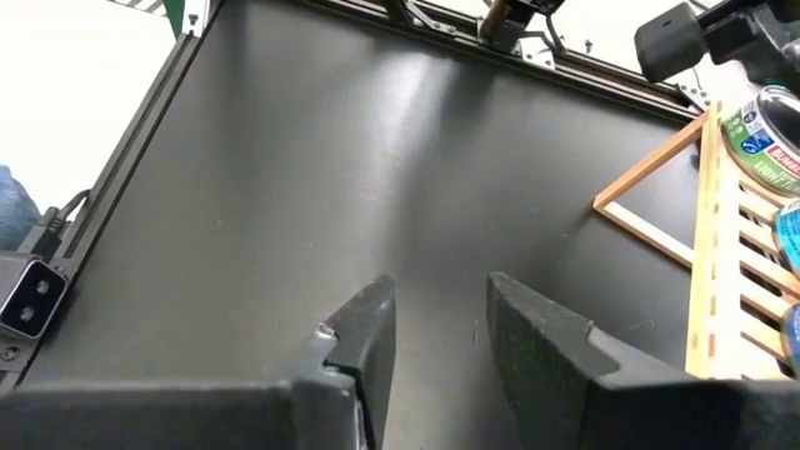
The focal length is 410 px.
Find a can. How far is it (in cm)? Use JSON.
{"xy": [763, 125], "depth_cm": 29.3}
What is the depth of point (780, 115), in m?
0.295
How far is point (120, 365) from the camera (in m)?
0.282
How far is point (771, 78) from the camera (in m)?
0.278
